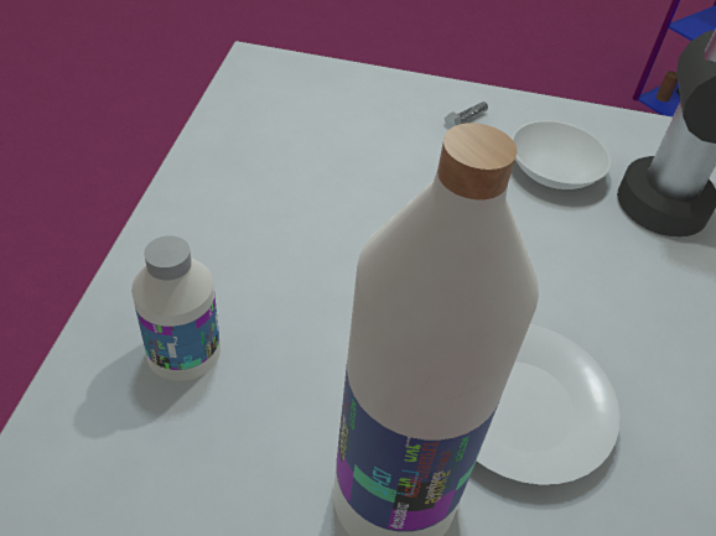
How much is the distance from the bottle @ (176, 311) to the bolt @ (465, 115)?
The Euclidean distance from the bottle @ (176, 311) to the bolt @ (465, 115) measures 0.446m.

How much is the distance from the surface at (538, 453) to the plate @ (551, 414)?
The Euclidean distance from the surface at (538, 453) to the plate @ (551, 414) measures 0.039m.

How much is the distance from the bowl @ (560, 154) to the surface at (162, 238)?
The Euclidean distance from the bowl @ (560, 154) to the surface at (162, 238) measures 0.477m.

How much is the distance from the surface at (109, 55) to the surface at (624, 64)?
The Euclidean distance from the surface at (109, 55) to the surface at (624, 64) measures 1.548m.

